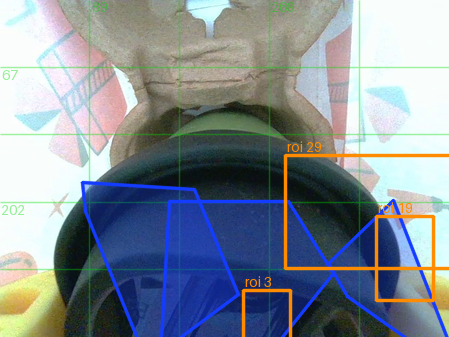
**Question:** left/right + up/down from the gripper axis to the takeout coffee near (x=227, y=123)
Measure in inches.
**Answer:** 0.0 in right, then 1.6 in up.

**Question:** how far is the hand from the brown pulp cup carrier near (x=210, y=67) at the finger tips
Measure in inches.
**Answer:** About 3.0 in.

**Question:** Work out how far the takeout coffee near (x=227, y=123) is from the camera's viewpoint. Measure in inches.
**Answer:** About 4.3 in.

